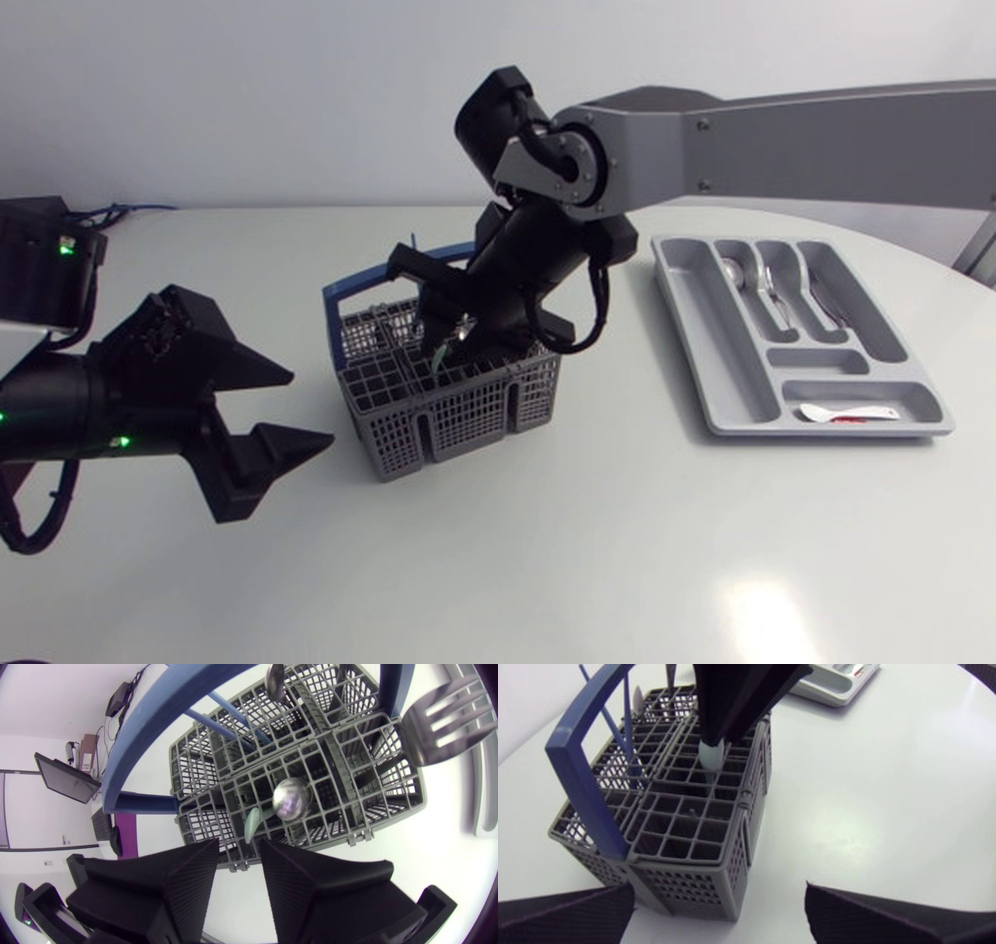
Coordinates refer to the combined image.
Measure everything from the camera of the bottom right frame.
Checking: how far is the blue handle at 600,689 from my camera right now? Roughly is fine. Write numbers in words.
Thirteen centimetres
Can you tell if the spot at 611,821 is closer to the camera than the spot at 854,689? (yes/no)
Yes
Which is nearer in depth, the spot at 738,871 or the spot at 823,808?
The spot at 738,871
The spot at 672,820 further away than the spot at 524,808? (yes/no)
No
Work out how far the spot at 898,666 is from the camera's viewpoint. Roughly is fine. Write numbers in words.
Sixty centimetres
